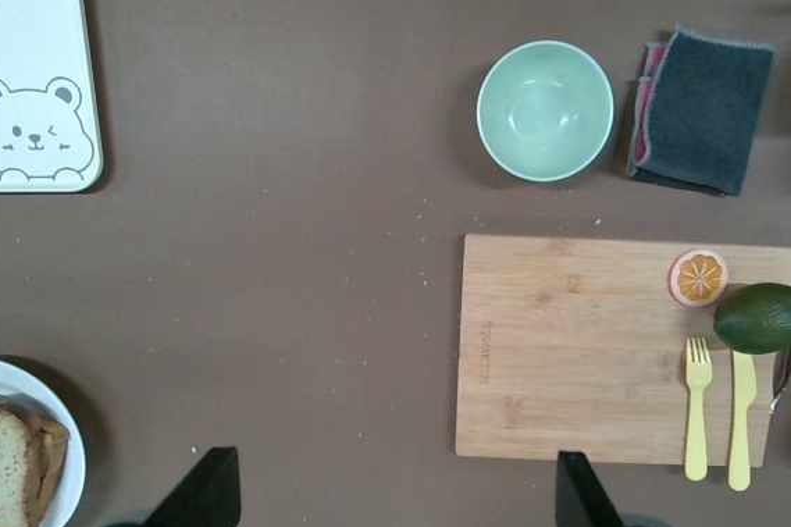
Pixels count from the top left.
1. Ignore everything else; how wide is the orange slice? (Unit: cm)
5.7 centimeters.
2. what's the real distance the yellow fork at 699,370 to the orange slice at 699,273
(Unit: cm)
9.9 centimeters.
